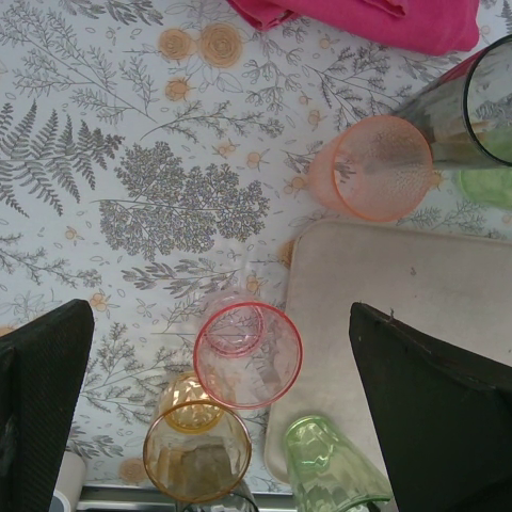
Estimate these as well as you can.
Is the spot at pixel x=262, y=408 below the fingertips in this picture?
Yes.
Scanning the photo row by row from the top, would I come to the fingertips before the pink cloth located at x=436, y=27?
No.
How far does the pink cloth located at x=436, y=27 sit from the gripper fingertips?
The fingertips are 36.6 cm from the pink cloth located at x=436, y=27.
